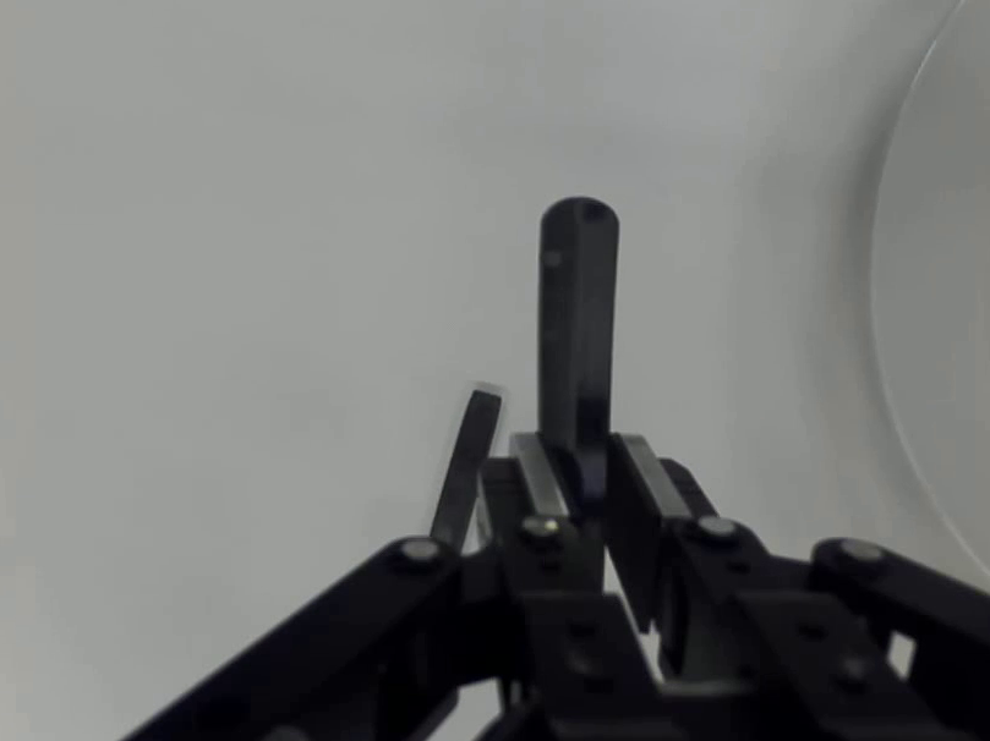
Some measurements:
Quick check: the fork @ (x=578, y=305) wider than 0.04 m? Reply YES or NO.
NO
